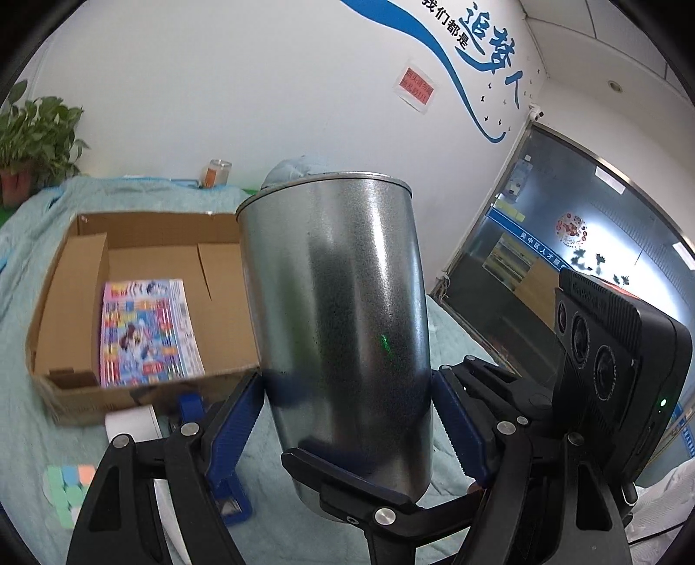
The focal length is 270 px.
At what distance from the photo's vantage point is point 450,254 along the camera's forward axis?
99.78 inches

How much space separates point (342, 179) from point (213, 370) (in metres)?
0.322

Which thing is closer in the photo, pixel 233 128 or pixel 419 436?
pixel 419 436

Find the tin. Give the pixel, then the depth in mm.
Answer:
(343, 330), 92 mm

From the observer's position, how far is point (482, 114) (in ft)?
4.637

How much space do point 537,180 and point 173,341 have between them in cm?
287.1

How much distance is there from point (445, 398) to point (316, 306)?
6.4 cm

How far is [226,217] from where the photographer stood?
1.646 feet

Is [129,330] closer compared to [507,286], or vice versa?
[129,330]

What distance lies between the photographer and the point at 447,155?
1537mm

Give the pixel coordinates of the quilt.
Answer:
(26,430)

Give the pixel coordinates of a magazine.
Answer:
[146,330]

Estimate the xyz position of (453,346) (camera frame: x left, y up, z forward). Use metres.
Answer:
(-0.272, -0.115, 0.646)

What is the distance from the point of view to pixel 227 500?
19.6 cm

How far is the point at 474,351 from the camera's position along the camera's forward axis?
0.671 m

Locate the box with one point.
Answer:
[65, 287]

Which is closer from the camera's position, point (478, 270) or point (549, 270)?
point (549, 270)

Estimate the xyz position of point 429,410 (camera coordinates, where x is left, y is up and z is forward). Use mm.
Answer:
(-38, -50, 111)

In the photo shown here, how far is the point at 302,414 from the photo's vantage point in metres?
0.099

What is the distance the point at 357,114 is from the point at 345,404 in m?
1.296

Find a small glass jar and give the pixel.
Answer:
(216, 173)

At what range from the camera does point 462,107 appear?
1286 millimetres
